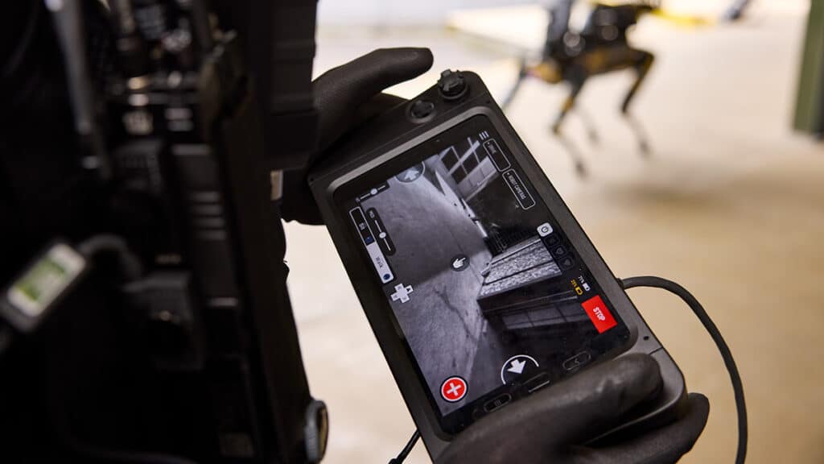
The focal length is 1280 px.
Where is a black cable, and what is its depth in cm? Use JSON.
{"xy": [715, 338], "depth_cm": 82.9}
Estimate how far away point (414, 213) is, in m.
0.824
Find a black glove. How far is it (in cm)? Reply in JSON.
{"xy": [580, 421], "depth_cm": 68.4}
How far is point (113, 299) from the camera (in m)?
0.629
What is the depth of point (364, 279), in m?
0.808
